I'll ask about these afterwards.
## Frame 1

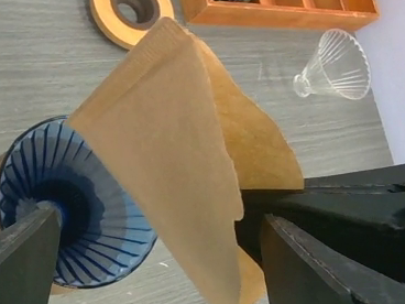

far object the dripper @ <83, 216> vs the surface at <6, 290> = The dripper @ <83, 216>.
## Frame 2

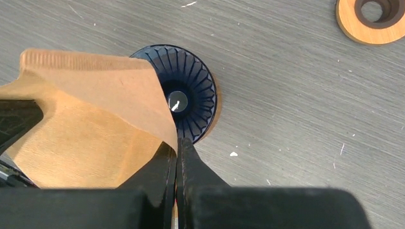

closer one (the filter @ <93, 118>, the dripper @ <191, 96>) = The filter.
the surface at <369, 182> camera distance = 41.0 cm.
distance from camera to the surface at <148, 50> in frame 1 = 13.8 cm.
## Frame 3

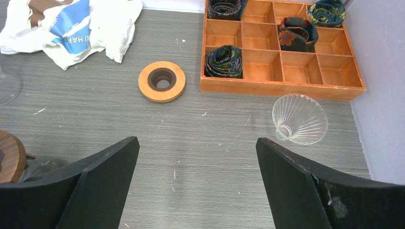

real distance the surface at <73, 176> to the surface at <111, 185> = 3.2 cm.
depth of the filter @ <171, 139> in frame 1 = 14.4 cm.
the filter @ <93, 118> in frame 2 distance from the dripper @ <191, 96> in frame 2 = 15.0 cm.
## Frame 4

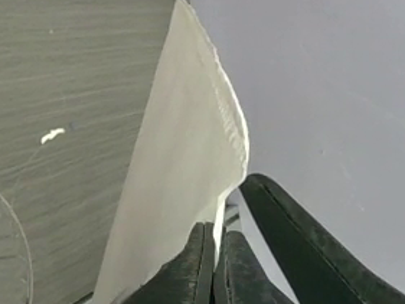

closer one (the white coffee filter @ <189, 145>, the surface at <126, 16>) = The white coffee filter @ <189, 145>.
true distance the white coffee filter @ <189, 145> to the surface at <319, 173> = 62.8 cm.
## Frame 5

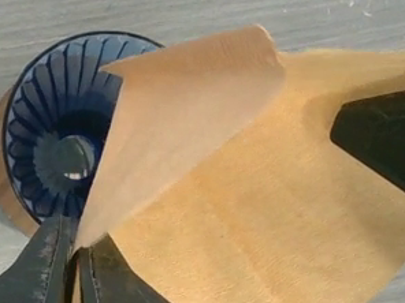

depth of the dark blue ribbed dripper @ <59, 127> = 30.0 cm.
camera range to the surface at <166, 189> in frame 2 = 7.9 cm.
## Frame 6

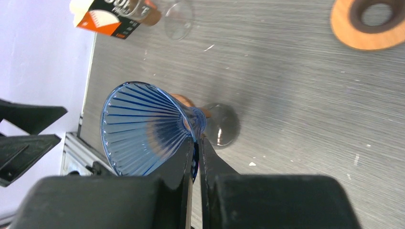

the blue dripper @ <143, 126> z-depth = 18.5 cm.
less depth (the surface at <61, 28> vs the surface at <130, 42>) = The surface at <130, 42>.
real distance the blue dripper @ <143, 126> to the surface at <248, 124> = 23.5 cm.
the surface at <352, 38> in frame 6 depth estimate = 26.8 cm.
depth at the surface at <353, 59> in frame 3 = 45.8 cm.
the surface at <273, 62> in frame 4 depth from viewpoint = 76.8 cm.
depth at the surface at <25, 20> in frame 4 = 53.4 cm.
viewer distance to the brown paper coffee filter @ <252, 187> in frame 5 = 18.1 cm.
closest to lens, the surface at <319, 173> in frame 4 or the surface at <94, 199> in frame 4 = The surface at <94, 199> in frame 4.
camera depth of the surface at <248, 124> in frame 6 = 37.5 cm.
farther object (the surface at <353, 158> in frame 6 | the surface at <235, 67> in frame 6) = The surface at <235, 67> in frame 6.
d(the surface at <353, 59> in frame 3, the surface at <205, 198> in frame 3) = 44.3 cm.
